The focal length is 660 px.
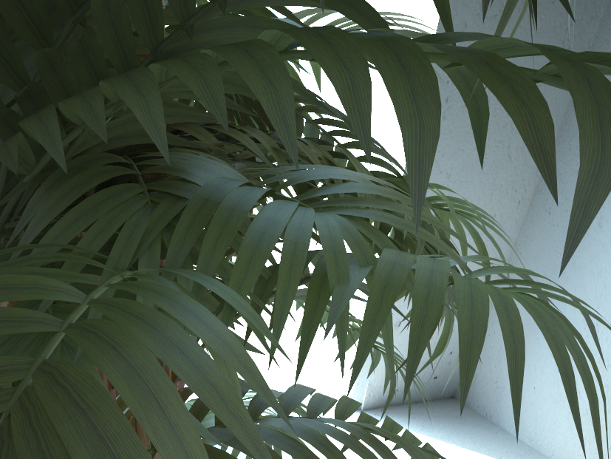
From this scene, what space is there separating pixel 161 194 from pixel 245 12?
0.10m

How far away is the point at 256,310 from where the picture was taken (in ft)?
0.97

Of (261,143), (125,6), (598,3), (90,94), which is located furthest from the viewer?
(598,3)

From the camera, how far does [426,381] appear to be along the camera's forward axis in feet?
8.17

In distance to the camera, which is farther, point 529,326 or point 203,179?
point 529,326

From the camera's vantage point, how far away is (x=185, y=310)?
20cm

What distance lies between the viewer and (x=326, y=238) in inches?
11.5

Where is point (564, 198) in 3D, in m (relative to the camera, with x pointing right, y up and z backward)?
(0.72, 0.09, -1.84)

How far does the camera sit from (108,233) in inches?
11.6

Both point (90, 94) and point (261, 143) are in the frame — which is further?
point (261, 143)

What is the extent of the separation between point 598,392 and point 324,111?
59.5 inches

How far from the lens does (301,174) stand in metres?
0.37

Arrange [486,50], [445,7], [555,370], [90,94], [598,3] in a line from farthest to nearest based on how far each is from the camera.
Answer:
[555,370] → [598,3] → [445,7] → [90,94] → [486,50]

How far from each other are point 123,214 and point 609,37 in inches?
64.4

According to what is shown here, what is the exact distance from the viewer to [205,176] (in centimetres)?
34

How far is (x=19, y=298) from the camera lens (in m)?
0.18

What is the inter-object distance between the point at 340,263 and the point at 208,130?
0.26 meters

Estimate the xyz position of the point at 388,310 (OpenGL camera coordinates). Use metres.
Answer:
(0.03, -0.03, -0.27)

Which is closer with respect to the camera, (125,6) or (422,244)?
(125,6)

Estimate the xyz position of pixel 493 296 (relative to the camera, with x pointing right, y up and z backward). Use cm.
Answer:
(8, -3, -27)

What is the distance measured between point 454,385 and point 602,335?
925mm

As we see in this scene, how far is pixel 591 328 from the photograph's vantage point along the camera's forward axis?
0.34m

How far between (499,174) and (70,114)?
175 centimetres
